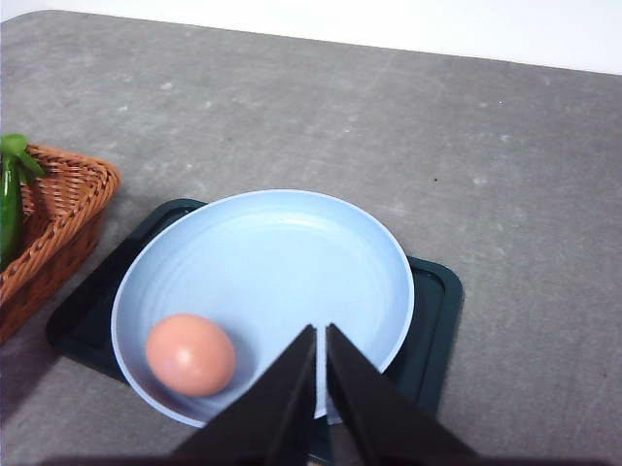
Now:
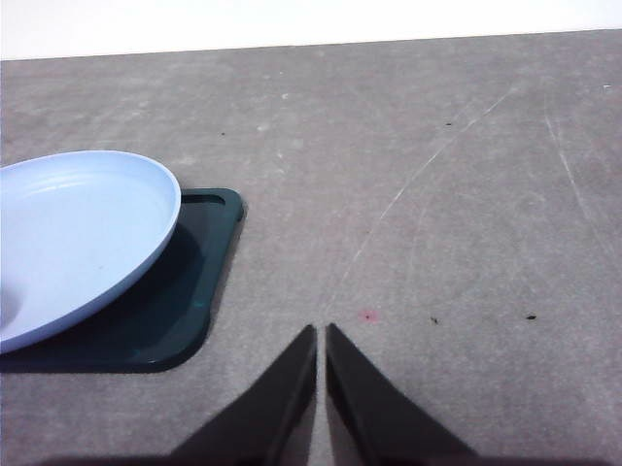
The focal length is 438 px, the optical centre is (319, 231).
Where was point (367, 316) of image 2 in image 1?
out of view
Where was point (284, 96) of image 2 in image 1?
[503, 139]
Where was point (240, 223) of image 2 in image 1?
[458, 317]
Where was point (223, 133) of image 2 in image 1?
[435, 179]
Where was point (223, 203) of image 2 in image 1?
[442, 286]
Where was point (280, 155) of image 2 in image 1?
[500, 227]
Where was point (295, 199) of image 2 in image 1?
[519, 298]
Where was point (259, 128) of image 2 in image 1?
[475, 181]
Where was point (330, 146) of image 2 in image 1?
[560, 229]
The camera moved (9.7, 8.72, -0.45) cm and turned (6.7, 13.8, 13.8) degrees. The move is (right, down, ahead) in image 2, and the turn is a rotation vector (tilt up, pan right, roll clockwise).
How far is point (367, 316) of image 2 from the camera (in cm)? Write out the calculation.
Match in image 1: out of view, so can't triangulate
Estimated depth ≈ 25.2 cm
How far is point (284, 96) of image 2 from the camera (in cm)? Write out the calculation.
Match in image 1: (503, 139)
Lens distortion: small
Without the rotation = (503, 139) rotated by (-6.7, -13.8, -13.8) degrees = (368, 170)
Disparity in x = 368 - 284 = 84 px
Pixels from centre = 368 - 319 = 49 px
Depth = (focal length · move right - pixels from centre · move ahead) / disparity = (438 · 9.7 - 49 · (-0.45)) / 84 = (4248.6 - (-22.05)) / 84 = 4270.65 / 84 = 50.8 cm
